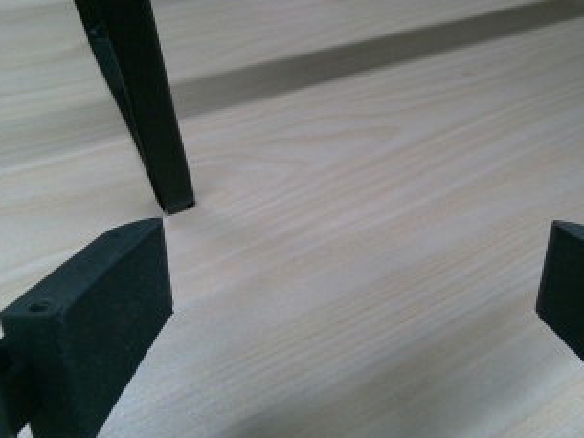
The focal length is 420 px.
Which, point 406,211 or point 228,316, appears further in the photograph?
point 406,211

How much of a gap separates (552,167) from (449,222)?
2.42 inches

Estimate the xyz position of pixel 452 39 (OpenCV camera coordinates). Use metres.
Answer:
(0.104, -0.117, 0.261)

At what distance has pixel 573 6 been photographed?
11.88 inches

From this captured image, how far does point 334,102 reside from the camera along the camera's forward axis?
0.204m

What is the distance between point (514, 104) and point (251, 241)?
0.155m

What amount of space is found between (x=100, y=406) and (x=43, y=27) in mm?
290

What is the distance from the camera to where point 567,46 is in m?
0.252

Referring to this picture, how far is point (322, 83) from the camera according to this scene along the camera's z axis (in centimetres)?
21.8

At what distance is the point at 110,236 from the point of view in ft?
0.273

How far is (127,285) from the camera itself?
0.252 ft

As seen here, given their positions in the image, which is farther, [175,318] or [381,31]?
[381,31]

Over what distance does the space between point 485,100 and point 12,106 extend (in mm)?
233

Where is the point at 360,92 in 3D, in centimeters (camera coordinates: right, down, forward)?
(3.6, -6.5, 21.1)

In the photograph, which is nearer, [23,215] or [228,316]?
[228,316]

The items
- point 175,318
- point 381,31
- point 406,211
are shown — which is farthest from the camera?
point 381,31

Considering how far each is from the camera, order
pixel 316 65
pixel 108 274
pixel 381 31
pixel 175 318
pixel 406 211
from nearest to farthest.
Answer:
pixel 108 274 < pixel 175 318 < pixel 406 211 < pixel 316 65 < pixel 381 31

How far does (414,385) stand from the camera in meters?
0.104

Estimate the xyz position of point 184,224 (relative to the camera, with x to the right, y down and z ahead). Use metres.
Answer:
(-0.037, 0.002, 0.146)

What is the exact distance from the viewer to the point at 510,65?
9.20 inches

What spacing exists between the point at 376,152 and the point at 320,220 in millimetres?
48

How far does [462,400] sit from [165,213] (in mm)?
111

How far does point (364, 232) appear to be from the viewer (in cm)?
14.2
